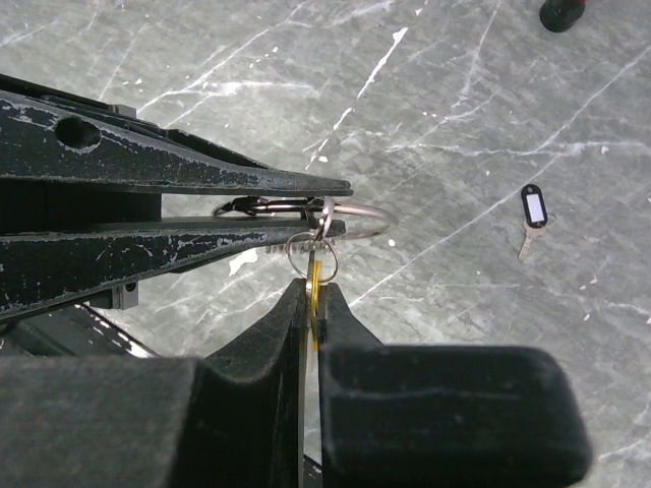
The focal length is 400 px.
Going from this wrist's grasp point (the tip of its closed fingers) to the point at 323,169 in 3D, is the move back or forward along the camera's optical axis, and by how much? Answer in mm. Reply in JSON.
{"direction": "forward", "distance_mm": 266}

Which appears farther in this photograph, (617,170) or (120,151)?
(617,170)

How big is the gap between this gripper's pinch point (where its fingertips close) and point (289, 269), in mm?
258

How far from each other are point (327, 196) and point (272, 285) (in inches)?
10.85

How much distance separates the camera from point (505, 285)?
16.57 inches

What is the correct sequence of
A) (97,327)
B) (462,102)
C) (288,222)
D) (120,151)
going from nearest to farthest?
(120,151)
(288,222)
(97,327)
(462,102)

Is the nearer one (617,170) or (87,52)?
(87,52)

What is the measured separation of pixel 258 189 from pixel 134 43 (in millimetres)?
386

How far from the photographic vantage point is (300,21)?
1.399ft

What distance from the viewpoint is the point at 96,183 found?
10.4cm

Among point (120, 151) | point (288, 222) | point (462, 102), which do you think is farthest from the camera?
point (462, 102)

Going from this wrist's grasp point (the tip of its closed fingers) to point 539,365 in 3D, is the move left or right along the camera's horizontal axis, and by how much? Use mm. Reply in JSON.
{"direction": "right", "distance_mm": 21}

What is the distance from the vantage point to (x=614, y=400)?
0.421 meters

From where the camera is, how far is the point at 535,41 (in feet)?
1.468

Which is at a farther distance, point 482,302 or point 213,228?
point 482,302

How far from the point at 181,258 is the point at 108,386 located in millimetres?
89

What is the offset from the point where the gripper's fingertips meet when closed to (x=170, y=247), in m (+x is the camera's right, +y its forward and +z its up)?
(-0.044, -0.034, 0.015)

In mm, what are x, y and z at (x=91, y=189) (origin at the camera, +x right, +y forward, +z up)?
(-67, 109, 14)

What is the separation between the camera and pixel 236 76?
1.365 ft

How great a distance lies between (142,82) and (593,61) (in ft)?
1.628

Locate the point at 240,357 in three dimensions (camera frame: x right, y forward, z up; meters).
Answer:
(-0.018, 0.079, -0.023)

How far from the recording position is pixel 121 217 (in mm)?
119

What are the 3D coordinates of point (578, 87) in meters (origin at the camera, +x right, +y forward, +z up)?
(0.277, 0.447, 0.173)

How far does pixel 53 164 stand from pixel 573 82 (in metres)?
0.513

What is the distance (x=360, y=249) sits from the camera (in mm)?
411

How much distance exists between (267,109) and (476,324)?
31.3 cm

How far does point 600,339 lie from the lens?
0.425m
